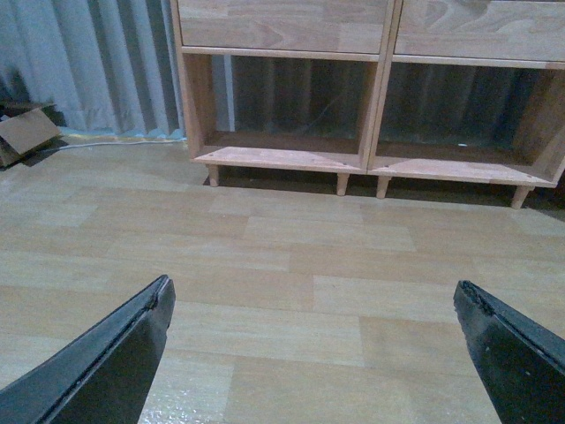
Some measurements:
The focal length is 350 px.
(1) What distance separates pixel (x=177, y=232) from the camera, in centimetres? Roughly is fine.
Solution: 101 cm
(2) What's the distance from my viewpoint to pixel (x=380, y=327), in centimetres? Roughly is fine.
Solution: 75 cm
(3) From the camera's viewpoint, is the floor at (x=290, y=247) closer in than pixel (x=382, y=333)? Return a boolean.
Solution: false
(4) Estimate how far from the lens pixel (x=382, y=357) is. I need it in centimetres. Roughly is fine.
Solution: 69 cm
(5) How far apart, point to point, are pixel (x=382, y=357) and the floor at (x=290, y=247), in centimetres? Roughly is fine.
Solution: 38 cm
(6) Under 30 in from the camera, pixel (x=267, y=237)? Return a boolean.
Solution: false
